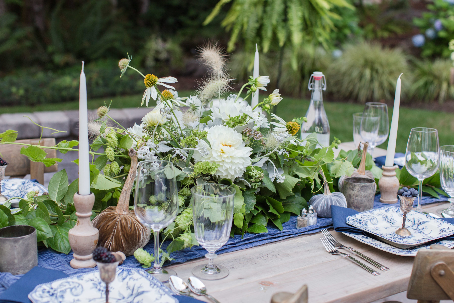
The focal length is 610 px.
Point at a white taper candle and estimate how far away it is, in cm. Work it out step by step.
Location: (84, 138)
Opposite edges: (82, 62), (85, 194)
Span in the image = sqrt((85 - 82)^2 + (194 - 62)^2) = 132 px
True span: about 23.5 cm
Distance = focal length * true span / span in the image = 610 * 23.5 / 132 = 108.6 cm
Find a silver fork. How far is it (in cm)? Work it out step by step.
Location: (359, 254)
Opposite edges: (321, 232), (388, 269)
Span in the image = sqrt((388 - 321)^2 + (269 - 232)^2) = 77 px
True span: about 15.5 cm
Distance = focal length * true span / span in the image = 610 * 15.5 / 77 = 122.8 cm
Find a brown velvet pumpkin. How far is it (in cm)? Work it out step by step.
Location: (122, 220)
Opposite edges: (119, 250), (131, 148)
Span in the image = sqrt((131 - 119)^2 + (250 - 148)^2) = 103 px
True span: about 19.5 cm
Distance = focal length * true span / span in the image = 610 * 19.5 / 103 = 115.5 cm
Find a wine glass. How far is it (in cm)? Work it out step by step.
Location: (156, 203)
Opposite edges: (155, 161), (160, 280)
Span in the image = sqrt((160 - 155)^2 + (280 - 161)^2) = 119 px
True span: about 21.3 cm
Distance = focal length * true span / span in the image = 610 * 21.3 / 119 = 109.2 cm
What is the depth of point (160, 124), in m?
1.269
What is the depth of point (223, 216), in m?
1.068
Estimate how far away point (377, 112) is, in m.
1.667
